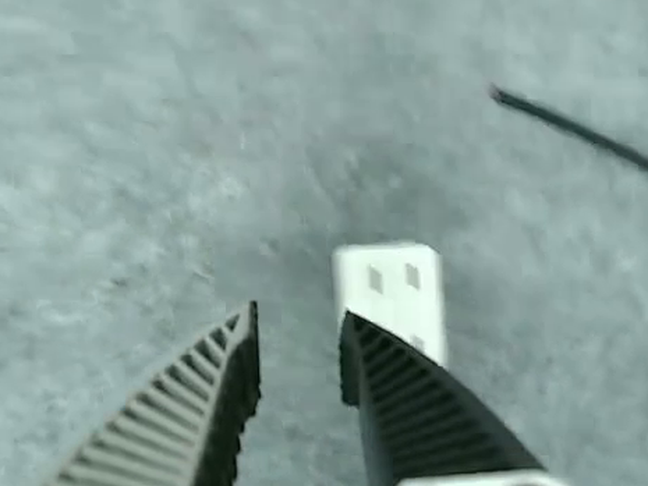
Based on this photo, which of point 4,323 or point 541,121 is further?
point 541,121

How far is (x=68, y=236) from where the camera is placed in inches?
7.50

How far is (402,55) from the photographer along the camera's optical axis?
21.0 centimetres

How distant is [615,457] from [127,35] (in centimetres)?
20.6

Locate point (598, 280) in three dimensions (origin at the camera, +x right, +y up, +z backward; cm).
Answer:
(9.1, -1.2, -21.3)

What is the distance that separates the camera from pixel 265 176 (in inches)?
7.90

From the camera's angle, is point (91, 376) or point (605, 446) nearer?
point (91, 376)

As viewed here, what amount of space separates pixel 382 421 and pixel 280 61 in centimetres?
14.1

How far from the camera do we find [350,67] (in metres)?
0.21

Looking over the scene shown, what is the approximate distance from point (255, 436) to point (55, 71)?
5.03 inches

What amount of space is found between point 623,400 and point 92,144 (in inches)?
7.41

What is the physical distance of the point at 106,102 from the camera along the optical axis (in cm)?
19.6

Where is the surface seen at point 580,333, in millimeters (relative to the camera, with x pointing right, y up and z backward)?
(83, -29, -211)

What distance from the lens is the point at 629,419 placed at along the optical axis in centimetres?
21.1

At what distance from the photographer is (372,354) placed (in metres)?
0.11

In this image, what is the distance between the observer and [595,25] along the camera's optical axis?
21.9 centimetres

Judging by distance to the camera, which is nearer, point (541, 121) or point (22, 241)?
point (22, 241)

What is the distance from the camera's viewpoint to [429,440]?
3.50 inches

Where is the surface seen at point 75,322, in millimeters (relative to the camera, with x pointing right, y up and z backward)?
(-73, -23, -188)

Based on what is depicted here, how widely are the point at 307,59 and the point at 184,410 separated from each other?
14.1 centimetres
